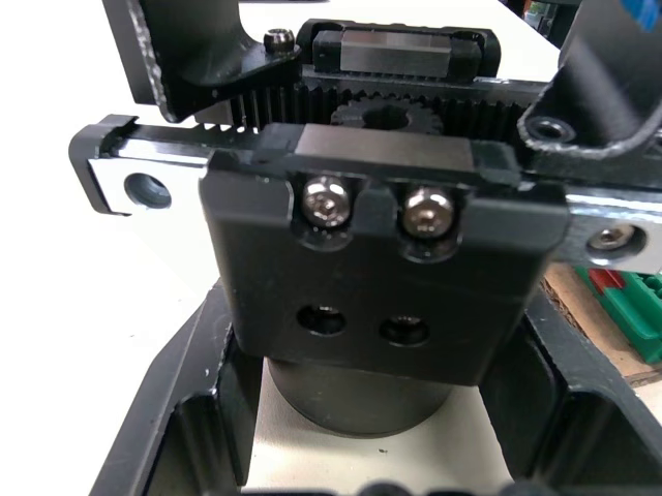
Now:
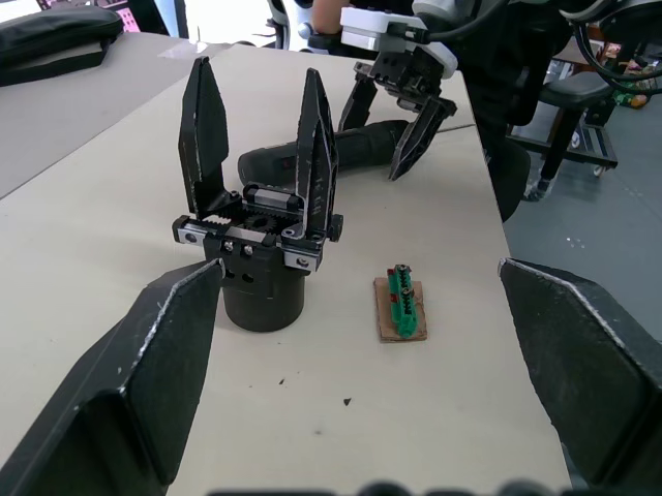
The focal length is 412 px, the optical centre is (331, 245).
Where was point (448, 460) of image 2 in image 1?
out of view
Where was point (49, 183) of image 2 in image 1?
out of view
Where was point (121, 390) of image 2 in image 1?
on the gripper
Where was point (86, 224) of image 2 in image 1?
out of view
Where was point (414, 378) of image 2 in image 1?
out of view
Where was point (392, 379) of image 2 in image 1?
out of view
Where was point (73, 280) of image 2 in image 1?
out of view
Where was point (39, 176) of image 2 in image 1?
out of view
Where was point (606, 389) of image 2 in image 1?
on the gripper
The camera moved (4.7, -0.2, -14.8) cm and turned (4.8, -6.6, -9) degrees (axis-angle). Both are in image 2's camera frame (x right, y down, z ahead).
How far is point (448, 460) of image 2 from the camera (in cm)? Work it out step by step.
In image 1: out of view, so can't triangulate
Depth by eye ≈ 18.1 cm
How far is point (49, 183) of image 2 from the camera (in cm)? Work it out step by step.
In image 1: out of view, so can't triangulate
Depth by eye ≈ 33.6 cm
